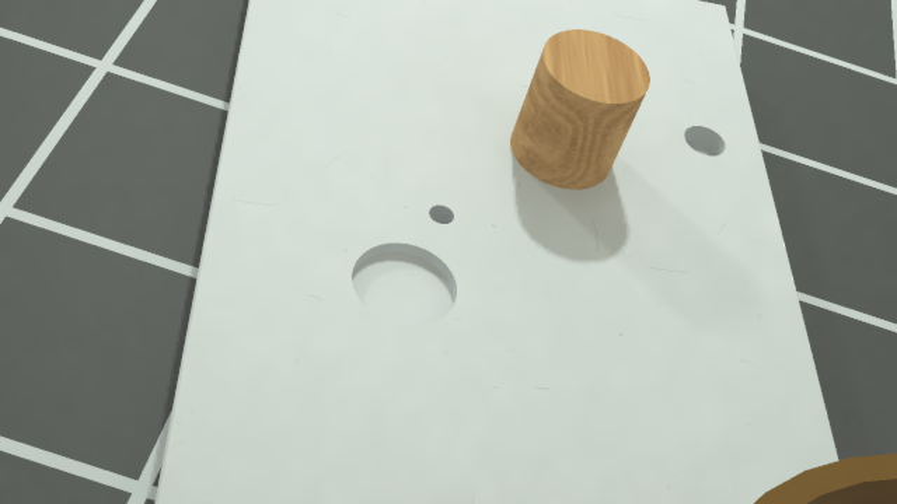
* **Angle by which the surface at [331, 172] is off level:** 0°
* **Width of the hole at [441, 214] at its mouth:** 0.2 inches
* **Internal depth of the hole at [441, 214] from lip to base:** 0.2 inches
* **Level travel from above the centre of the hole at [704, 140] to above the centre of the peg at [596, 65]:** 1.7 inches
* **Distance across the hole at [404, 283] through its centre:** 0.9 inches
